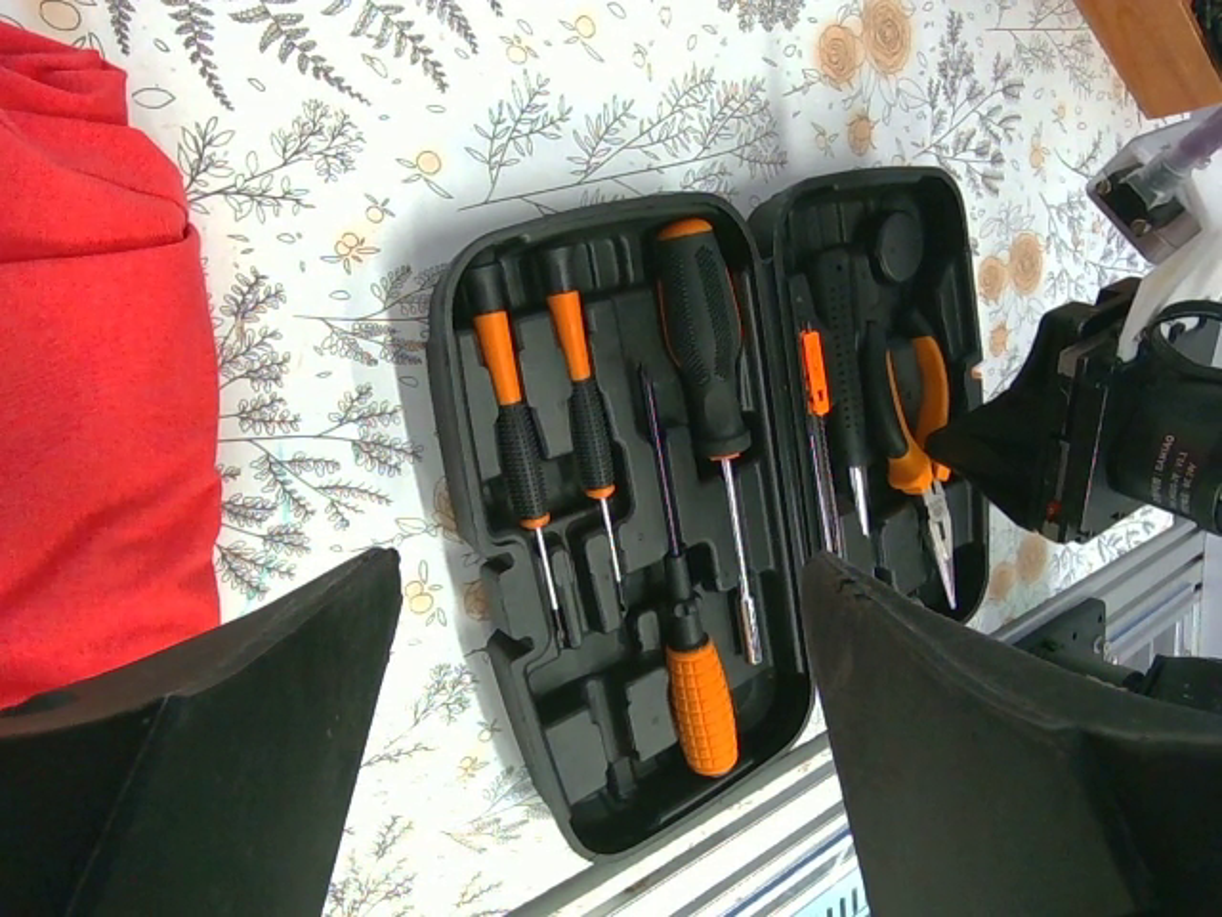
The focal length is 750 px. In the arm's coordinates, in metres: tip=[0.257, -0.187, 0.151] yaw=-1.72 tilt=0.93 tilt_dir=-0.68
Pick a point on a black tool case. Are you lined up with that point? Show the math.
Black tool case: at (587, 705)
Going straight down, the gripper lands at: (383, 484)
Gap right in the image ≈ 0.072 m
Gap up in the image ≈ -0.092 m
Image right, in the arm's axes = (cos(yaw), sin(yaw)) = (cos(-1.72), sin(-1.72)) = (-0.149, -0.989)
Image up, in the arm's axes = (-sin(yaw), cos(yaw)) = (0.989, -0.149)
Move = gap right × image right + gap up × image up = 0.072 × (-0.149, -0.989) + (-0.092) × (0.989, -0.149) = (-0.102, -0.057) m
New position = tip + move = (0.257, -0.187) + (-0.102, -0.057) = (0.155, -0.244) m
Distance to move = √((-0.102)² + (-0.057)²) = 0.117 m
Lined up (within 0.02 m)? 0.117 ≥ 0.02, so no
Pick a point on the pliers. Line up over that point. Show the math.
Pliers: at (913, 472)
Going straight down, the gripper lands at: (383, 484)
Gap right in the image ≈ 0.260 m
Gap up in the image ≈ -0.010 m
Image right, in the arm's axes = (cos(yaw), sin(yaw)) = (cos(-1.72), sin(-1.72)) = (-0.149, -0.989)
Image up, in the arm's axes = (-sin(yaw), cos(yaw)) = (0.989, -0.149)
Move = gap right × image right + gap up × image up = 0.260 × (-0.149, -0.989) + (-0.010) × (0.989, -0.149) = (-0.049, -0.256) m
New position = tip + move = (0.257, -0.187) + (-0.049, -0.256) = (0.208, -0.443) m
Distance to move = √((-0.049)² + (-0.256)²) = 0.261 m
Lined up already (within 0.02 m)? 0.261 ≥ 0.02, so no
